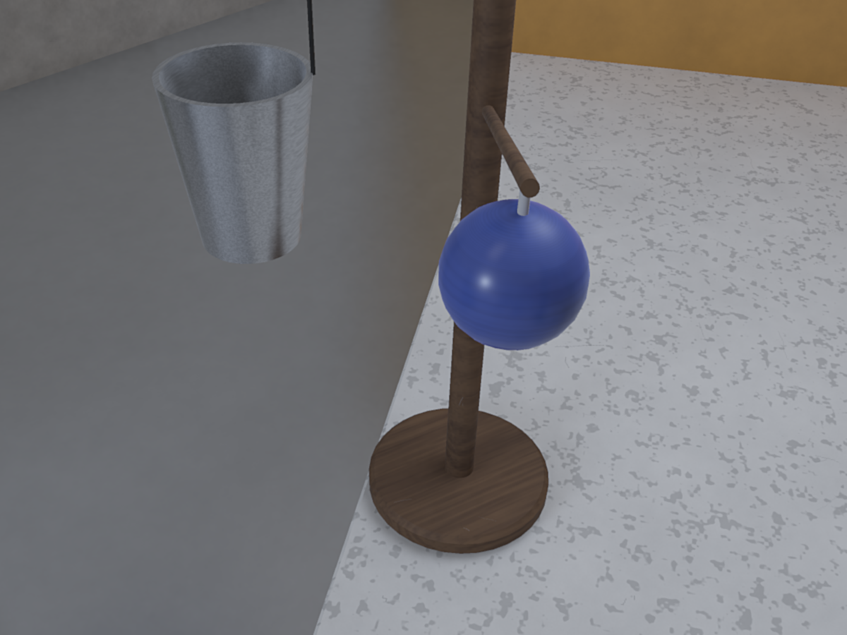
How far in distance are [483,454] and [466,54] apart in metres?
2.32

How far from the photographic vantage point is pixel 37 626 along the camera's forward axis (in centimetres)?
114.0

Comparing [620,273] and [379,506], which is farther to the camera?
[620,273]

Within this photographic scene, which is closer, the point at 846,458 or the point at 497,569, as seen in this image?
the point at 497,569

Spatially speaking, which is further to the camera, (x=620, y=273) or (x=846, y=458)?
(x=620, y=273)

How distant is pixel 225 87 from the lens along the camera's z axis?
0.44 meters

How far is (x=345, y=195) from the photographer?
2.00 metres

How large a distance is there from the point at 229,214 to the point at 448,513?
197 millimetres

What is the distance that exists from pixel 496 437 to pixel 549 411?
5.4 cm

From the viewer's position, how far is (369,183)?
2.05 m

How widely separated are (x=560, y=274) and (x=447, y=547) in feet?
0.90

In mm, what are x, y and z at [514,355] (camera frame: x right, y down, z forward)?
(62, 26, 607)

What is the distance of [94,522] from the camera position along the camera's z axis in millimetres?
1272

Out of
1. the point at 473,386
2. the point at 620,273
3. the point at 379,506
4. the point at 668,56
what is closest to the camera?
the point at 473,386

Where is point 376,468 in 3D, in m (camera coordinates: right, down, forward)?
(-0.027, 0.086, 0.505)

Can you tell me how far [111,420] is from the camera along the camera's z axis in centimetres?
143.1

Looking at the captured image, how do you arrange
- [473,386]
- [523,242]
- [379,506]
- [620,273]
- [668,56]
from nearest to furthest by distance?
[523,242] → [473,386] → [379,506] → [620,273] → [668,56]

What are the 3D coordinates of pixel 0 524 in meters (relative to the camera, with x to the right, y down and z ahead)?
(-0.602, 0.295, 1.264)

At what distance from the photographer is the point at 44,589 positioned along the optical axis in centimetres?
118.3

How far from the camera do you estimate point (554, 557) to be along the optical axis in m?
0.48

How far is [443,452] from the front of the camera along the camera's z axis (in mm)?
516

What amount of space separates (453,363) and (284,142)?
0.456 ft

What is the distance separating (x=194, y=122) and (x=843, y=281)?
0.52 metres
